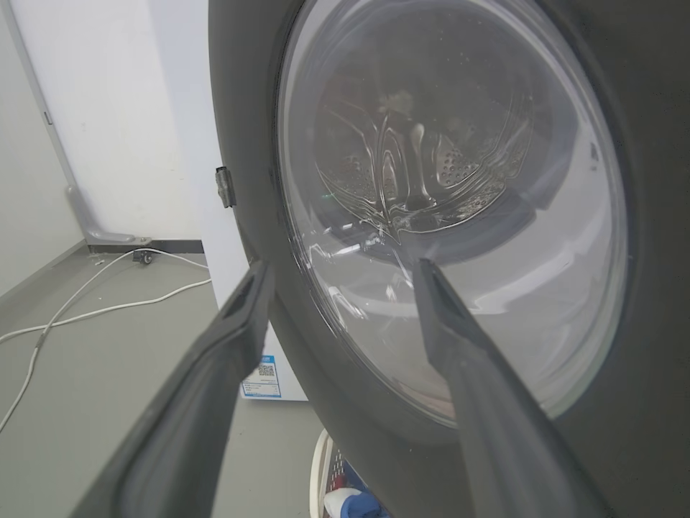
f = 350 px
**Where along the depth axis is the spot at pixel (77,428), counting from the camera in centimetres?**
65.9

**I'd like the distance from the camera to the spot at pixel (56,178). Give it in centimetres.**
104.8

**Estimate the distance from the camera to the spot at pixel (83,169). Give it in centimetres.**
107.4

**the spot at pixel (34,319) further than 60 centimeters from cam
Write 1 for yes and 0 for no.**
1

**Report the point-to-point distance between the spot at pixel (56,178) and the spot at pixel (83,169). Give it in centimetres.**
7.8

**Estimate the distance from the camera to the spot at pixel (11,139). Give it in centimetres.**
89.7

